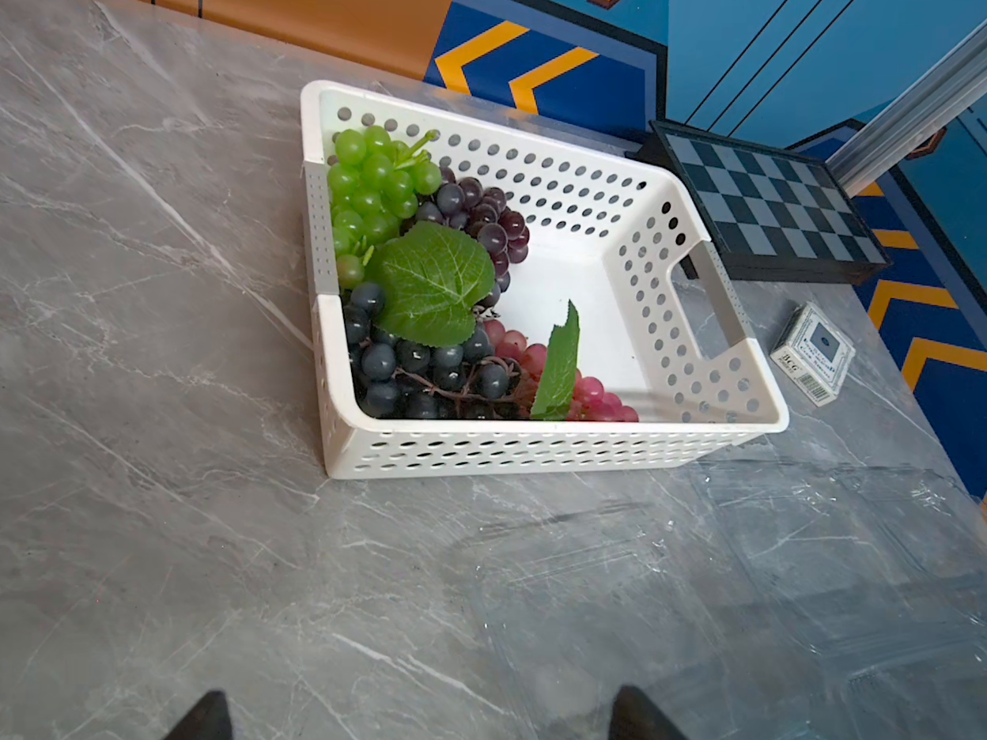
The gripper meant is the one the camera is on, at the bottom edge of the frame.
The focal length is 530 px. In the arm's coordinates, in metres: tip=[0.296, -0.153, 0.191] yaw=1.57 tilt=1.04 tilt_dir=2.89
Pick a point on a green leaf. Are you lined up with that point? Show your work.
Green leaf: at (435, 274)
Where the gripper would land, going straight down: (274, 731)
Gap right in the picture ≈ 0.049 m
Gap up in the picture ≈ 0.207 m
Picture right, in the arm's axes = (cos(yaw), sin(yaw)) = (cos(1.57), sin(1.57)) = (0.001, 1.000)
Picture up, in the arm's axes = (-sin(yaw), cos(yaw)) = (-1.000, 0.001)
Move = gap right × picture right + gap up × picture up = 0.049 × (0.001, 1.000) + 0.207 × (-1.000, 0.001) = (-0.207, 0.049) m
New position = tip + move = (0.296, -0.153) + (-0.207, 0.049) = (0.089, -0.104) m
Length of the move = √((-0.207)² + 0.049²) = 0.213 m
Lined up (within 0.02 m)? 0.213 ≥ 0.02, so no
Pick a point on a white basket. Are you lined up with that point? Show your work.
White basket: at (609, 212)
Where the gripper would land, going straight down: (274, 731)
Gap right in the picture ≈ 0.214 m
Gap up in the picture ≈ 0.347 m
Picture right, in the arm's axes = (cos(yaw), sin(yaw)) = (cos(1.57), sin(1.57)) = (0.001, 1.000)
Picture up, in the arm's axes = (-sin(yaw), cos(yaw)) = (-1.000, 0.001)
Move = gap right × picture right + gap up × picture up = 0.214 × (0.001, 1.000) + 0.347 × (-1.000, 0.001) = (-0.347, 0.214) m
New position = tip + move = (0.296, -0.153) + (-0.347, 0.214) = (-0.051, 0.061) m
Length of the move = √((-0.347)² + 0.214²) = 0.408 m
Lined up (within 0.02 m)? 0.408 ≥ 0.02, so no
